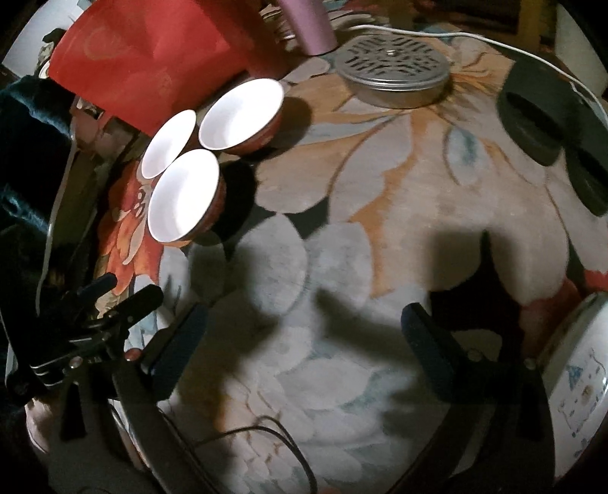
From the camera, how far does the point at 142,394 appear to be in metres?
0.050

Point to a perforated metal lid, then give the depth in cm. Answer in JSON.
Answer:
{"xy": [391, 72], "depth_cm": 18.3}

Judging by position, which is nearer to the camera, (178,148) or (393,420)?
(393,420)

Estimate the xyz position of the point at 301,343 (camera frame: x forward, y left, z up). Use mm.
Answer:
(183, -1, -85)

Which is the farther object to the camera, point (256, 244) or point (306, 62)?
point (306, 62)

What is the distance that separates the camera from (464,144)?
0.174 metres

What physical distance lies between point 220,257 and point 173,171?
0.403ft

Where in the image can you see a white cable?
(475,38)

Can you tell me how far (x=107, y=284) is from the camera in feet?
0.613

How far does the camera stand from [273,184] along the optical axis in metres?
0.237

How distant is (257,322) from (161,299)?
8.8 centimetres

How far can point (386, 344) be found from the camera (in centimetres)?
16.0

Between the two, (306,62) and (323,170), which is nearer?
(323,170)

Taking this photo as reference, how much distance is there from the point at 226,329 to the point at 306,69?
361 mm

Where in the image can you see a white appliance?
(577, 391)

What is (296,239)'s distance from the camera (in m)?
0.211

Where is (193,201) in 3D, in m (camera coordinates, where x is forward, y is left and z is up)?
(0.254, 0.126, 0.048)

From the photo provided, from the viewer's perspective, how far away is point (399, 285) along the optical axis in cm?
16.9

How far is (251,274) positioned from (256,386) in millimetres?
109

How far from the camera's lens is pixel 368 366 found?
0.523 ft
